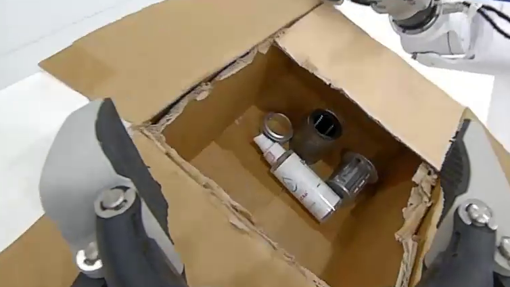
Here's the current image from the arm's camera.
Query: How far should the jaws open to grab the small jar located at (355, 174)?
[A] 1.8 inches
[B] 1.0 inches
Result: [A]
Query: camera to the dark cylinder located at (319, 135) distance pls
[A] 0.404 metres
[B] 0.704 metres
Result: [A]
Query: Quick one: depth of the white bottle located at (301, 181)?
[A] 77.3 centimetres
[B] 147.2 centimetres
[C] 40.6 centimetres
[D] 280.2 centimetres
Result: [C]
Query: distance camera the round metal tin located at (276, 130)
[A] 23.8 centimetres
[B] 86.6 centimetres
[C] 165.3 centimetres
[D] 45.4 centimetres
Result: [D]
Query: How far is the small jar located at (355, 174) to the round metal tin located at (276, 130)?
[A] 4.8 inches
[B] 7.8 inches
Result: [A]
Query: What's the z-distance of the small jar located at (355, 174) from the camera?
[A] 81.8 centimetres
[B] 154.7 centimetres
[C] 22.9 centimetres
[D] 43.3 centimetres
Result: [D]
